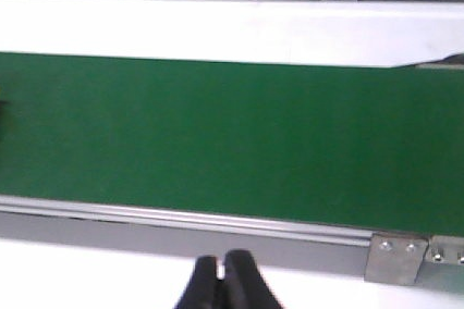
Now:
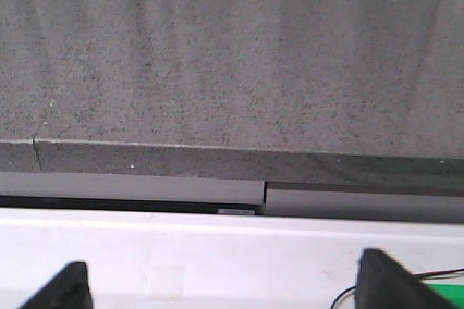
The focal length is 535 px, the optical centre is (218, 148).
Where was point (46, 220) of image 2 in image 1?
[164, 8]
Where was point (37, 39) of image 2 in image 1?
out of view
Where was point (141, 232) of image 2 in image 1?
[249, 17]
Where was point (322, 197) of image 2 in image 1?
out of view
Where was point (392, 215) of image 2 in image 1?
out of view
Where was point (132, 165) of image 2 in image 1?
out of view
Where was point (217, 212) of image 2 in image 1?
out of view
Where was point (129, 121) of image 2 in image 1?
out of view
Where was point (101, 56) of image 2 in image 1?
out of view
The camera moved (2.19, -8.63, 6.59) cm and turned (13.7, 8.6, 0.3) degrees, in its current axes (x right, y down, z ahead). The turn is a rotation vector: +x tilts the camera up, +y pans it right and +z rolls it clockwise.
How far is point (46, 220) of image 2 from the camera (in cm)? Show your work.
Match in image 1: (164, 8)
Lens distortion: small
Corrected for the turn = (164, 8) rotated by (-13.7, -8.6, -0.3) degrees = (83, 138)
Disparity in y = 138 - 220 = -82 px
Pixels from centre = 138 - 148 = -10 px
Depth = (focal length * move down - pixels from centre * move ahead) / disparity = (535 * (-8.63) - (-10) * 6.59) / (-82) = (-4617.05 - (-65.9)) / (-82) = -4551.15 / (-82) = 55.5 cm
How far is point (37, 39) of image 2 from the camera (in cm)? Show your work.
Match in image 1: out of view, so can't triangulate
Estimated depth ≈ 65.8 cm
